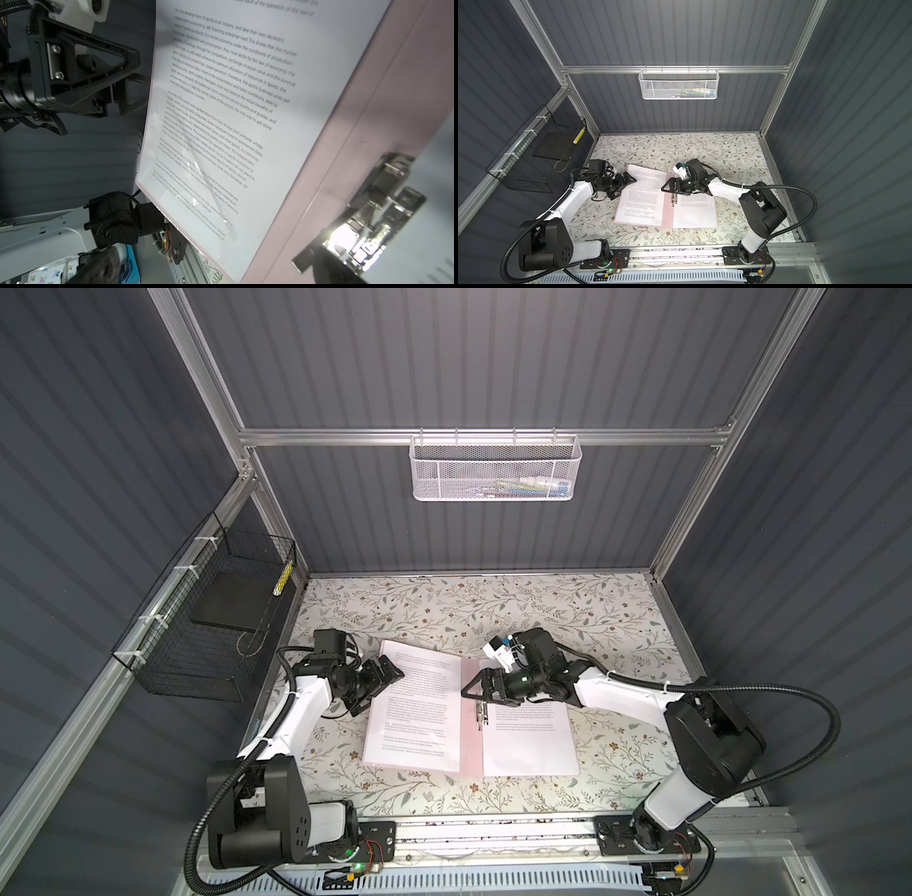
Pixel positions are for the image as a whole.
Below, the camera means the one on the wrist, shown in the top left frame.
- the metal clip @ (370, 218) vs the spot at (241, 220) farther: spot at (241, 220)
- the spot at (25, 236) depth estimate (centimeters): 28.9
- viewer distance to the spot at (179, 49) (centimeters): 22.5
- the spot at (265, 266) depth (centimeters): 21.5
